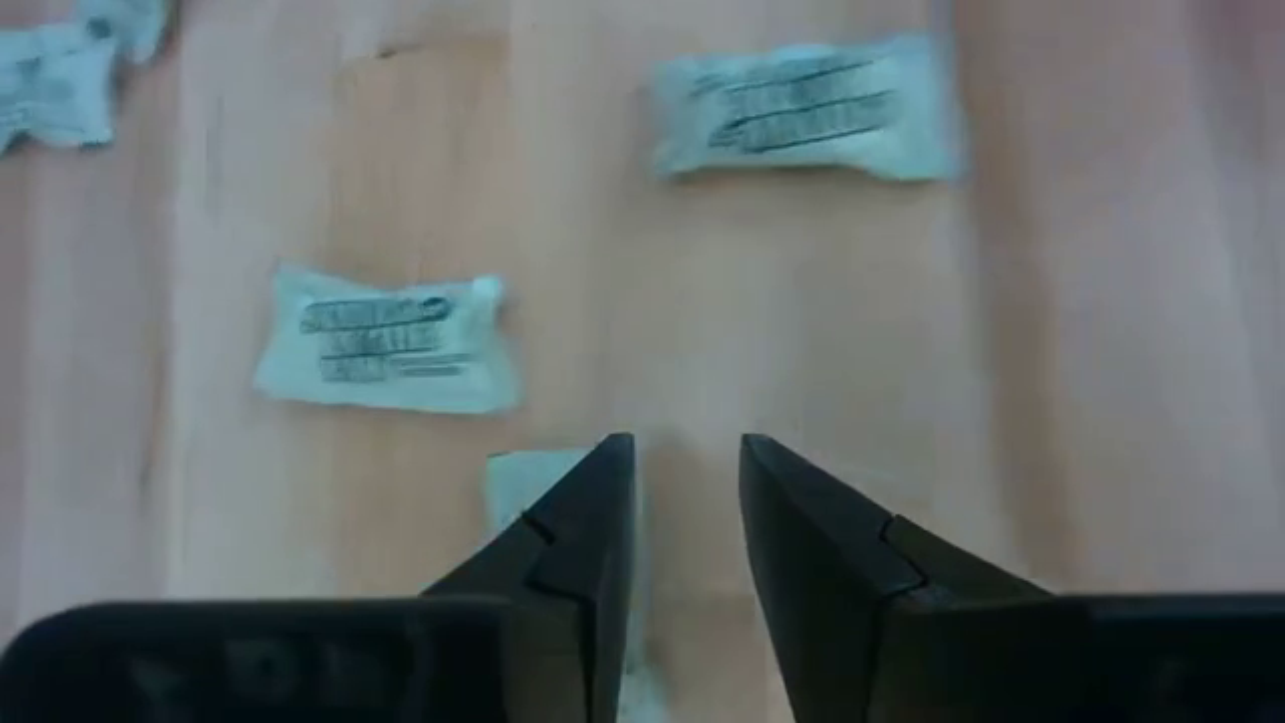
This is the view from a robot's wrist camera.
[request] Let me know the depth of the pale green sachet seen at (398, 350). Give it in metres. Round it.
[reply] About 0.13 metres from the camera.
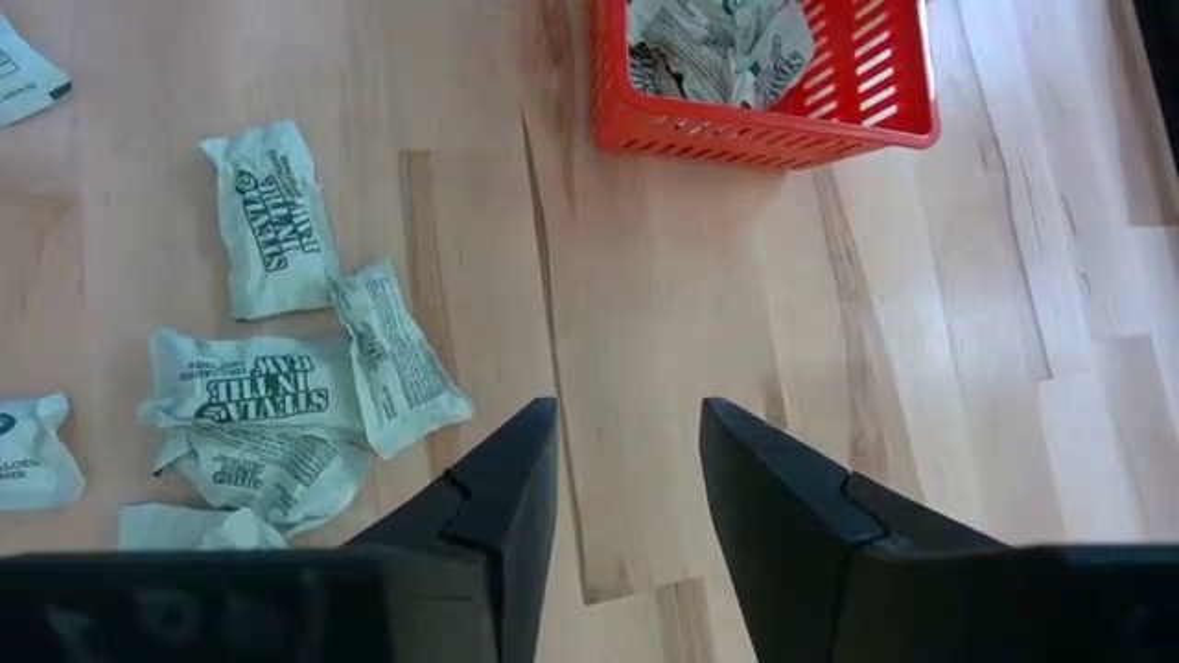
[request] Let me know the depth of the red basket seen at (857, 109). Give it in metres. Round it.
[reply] About 0.22 metres from the camera.
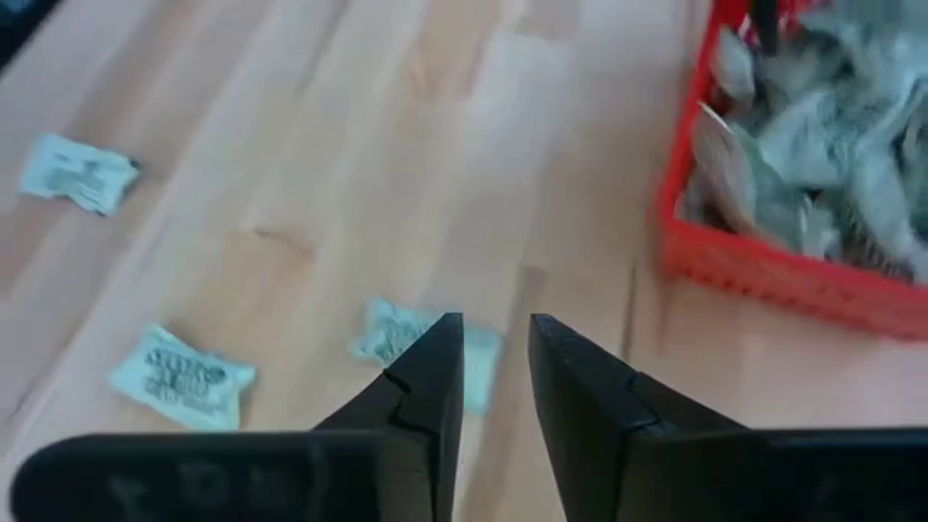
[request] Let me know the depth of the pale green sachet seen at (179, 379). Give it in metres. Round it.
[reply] About 0.18 metres from the camera.
